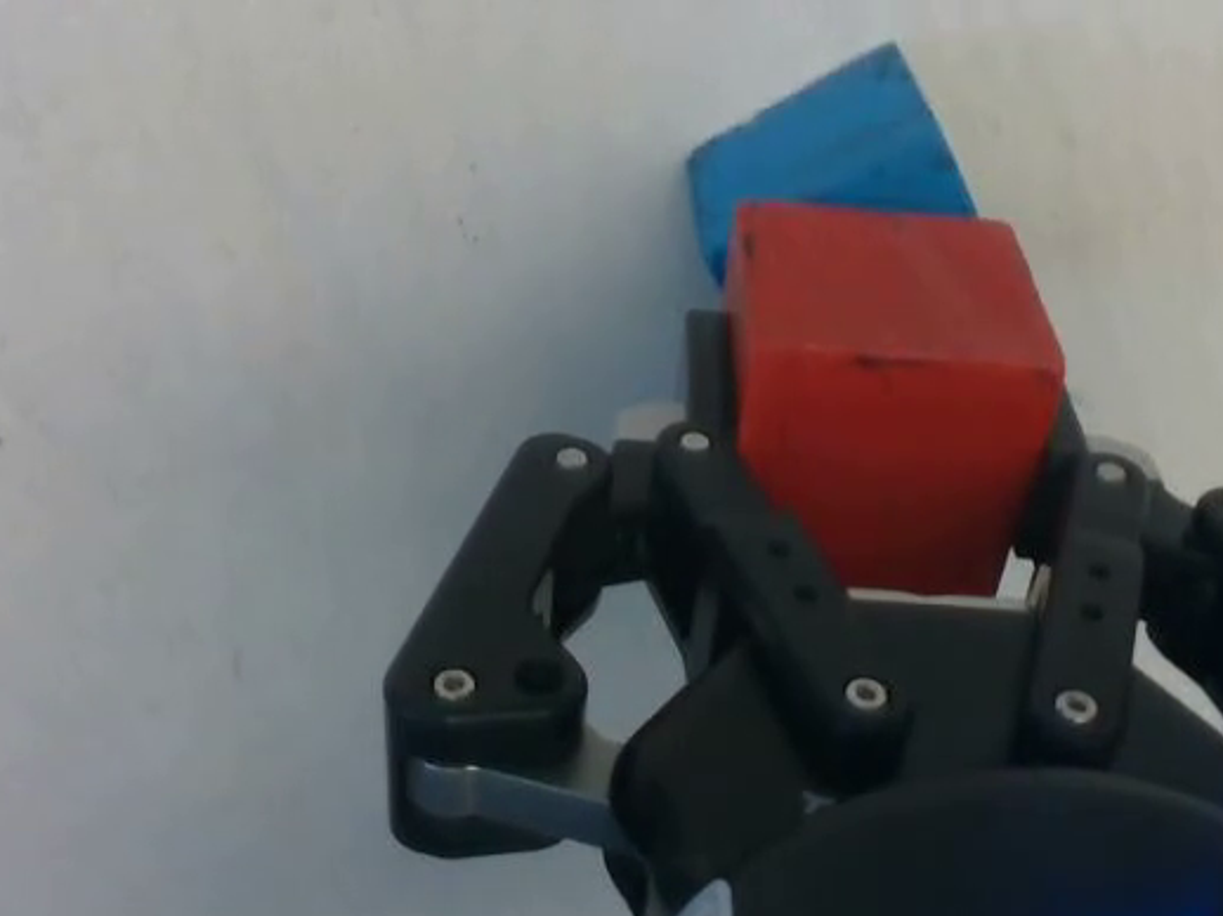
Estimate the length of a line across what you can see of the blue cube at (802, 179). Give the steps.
Real span ≈ 5.0 cm
Endpoints: (695, 223), (938, 125)
Span in pixels = √((938 - 695)² + (223 - 125)²) = 262 px
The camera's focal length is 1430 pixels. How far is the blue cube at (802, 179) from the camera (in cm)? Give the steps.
Depth = focal length · real span / span in pixels = 1430 · 5.0 / 262 = 27.3 cm
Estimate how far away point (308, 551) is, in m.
0.37
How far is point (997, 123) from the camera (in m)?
0.31
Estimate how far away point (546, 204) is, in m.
0.32
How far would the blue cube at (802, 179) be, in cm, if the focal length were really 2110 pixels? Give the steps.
Depth = focal length · real span / span in pixels = 2110 · 5.0 / 262 = 40.3 cm
